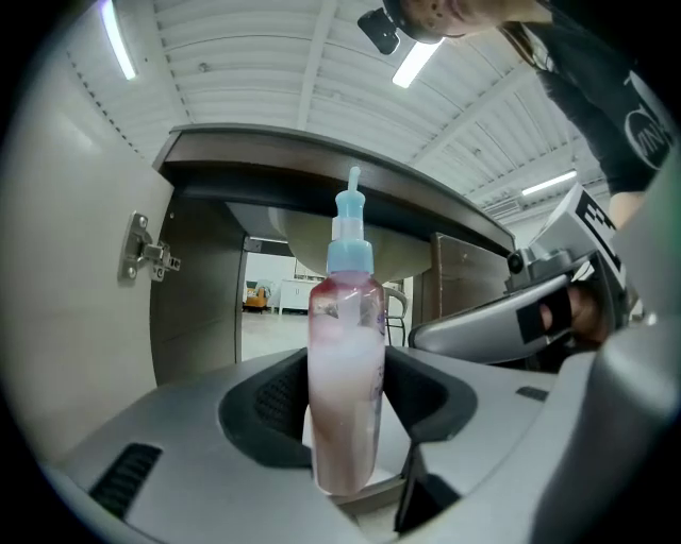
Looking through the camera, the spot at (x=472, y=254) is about 24 cm away.
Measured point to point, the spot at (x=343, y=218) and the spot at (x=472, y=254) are 27 cm apart.
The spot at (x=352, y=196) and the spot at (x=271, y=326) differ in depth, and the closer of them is the spot at (x=352, y=196).
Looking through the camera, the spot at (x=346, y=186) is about 17 cm away.
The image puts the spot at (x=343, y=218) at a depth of 9 cm.
